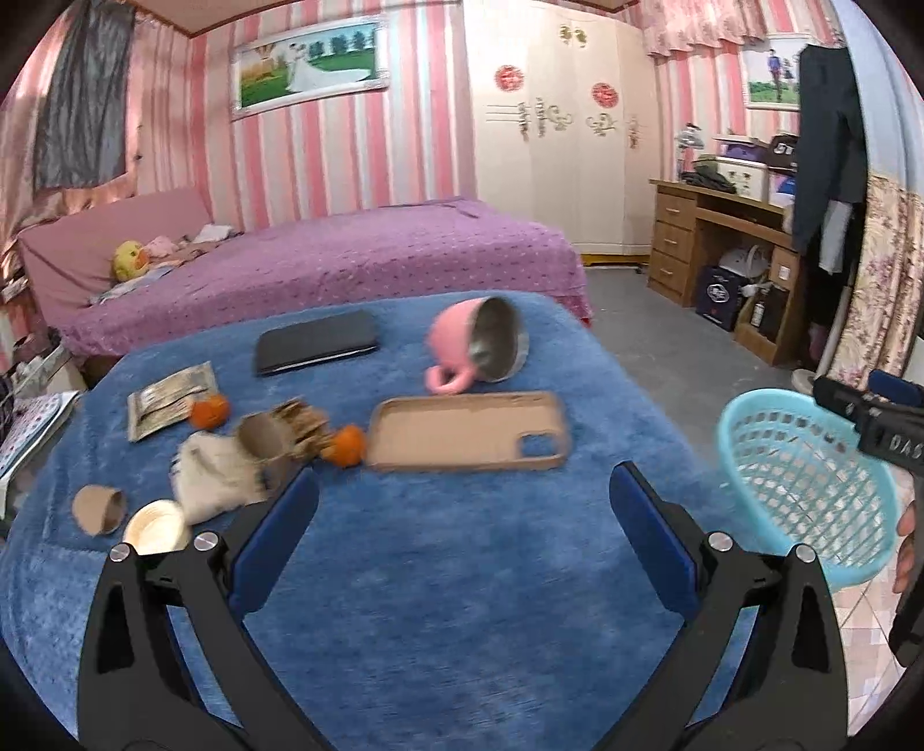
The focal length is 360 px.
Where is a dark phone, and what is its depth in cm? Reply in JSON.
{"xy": [347, 335], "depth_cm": 40.0}
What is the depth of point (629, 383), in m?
0.319
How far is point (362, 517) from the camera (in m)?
0.208
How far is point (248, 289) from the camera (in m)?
0.910
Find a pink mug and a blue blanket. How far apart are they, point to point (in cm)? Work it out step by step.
Pink mug: at (485, 350), depth ≈ 36.5 cm
Blue blanket: at (492, 608), depth ≈ 15.5 cm
Gap in the image plane ≈ 14.3 cm
Depth gap = 36.5 - 15.5 = 21.0 cm
Total distance = √(gap in the image plane² + depth gap²) = √(14.3² + 21.0²) = 25.4 cm
